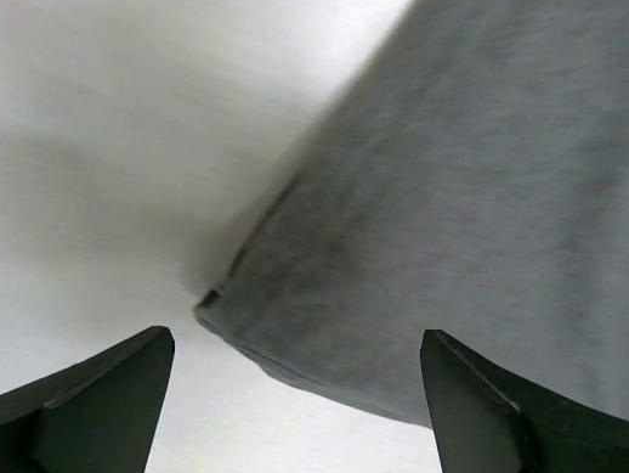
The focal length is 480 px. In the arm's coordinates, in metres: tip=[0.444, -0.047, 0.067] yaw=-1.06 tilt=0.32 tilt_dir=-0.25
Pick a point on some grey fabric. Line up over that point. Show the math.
Grey fabric: pixel (505, 195)
Spot straight below the gripper: (271, 252)
Gap right in the image ≈ 0.097 m
Gap up in the image ≈ 0.016 m
Image right, in the arm's axes = (cos(yaw), sin(yaw)) = (cos(-1.06), sin(-1.06)) = (0.489, -0.872)
Image up, in the arm's axes = (-sin(yaw), cos(yaw)) = (0.872, 0.489)
Move = gap right × image right + gap up × image up = 0.097 × (0.489, -0.872) + 0.016 × (0.872, 0.489) = (0.061, -0.077) m
Target = tip + move = (0.444, -0.047) + (0.061, -0.077) = (0.505, -0.124) m
Length of the move = √(0.061² + (-0.077)²) = 0.098 m
Lined up to begin with (within 0.02 m)? 0.098 ≥ 0.02, so no
